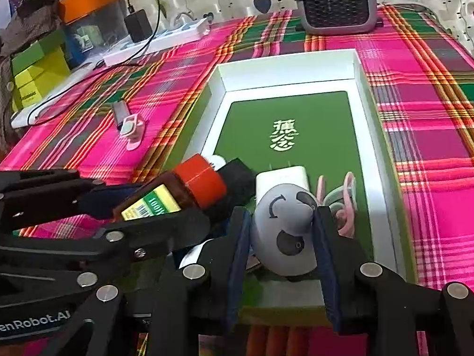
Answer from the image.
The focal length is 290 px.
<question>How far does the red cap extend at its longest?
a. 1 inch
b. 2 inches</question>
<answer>a.</answer>
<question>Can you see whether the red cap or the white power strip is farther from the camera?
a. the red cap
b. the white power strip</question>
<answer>b.</answer>
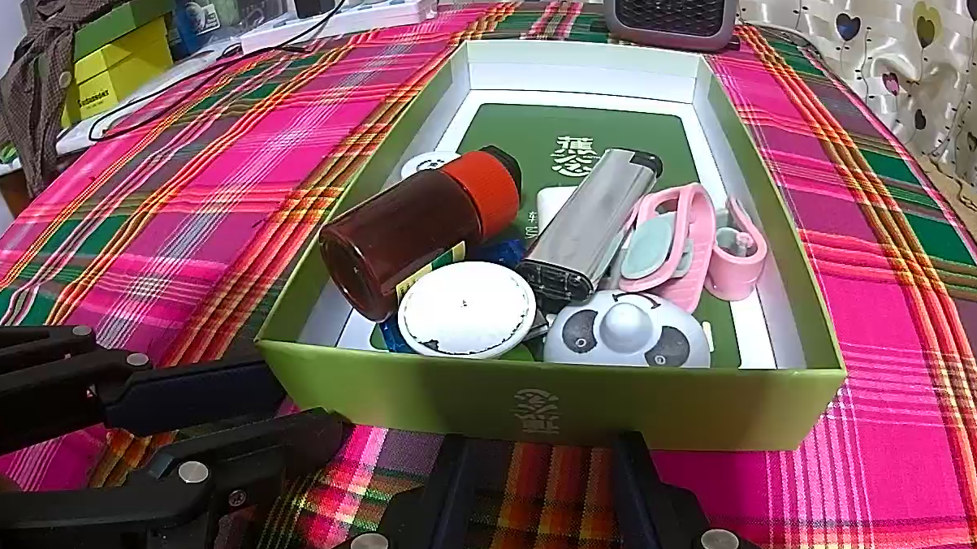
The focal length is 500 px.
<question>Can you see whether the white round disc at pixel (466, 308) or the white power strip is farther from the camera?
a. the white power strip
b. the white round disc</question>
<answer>a.</answer>
